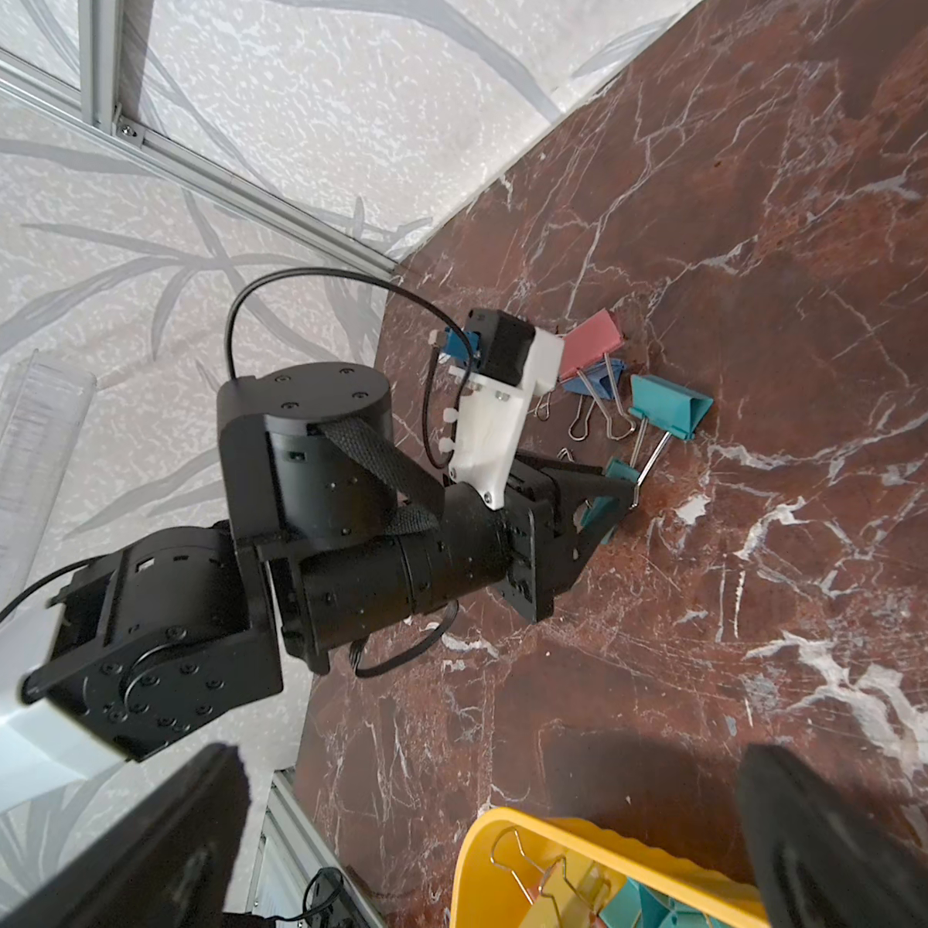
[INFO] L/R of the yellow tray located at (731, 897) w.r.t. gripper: right
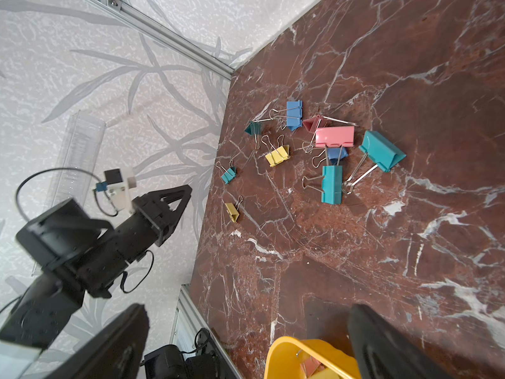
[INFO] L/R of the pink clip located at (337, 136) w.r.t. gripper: right
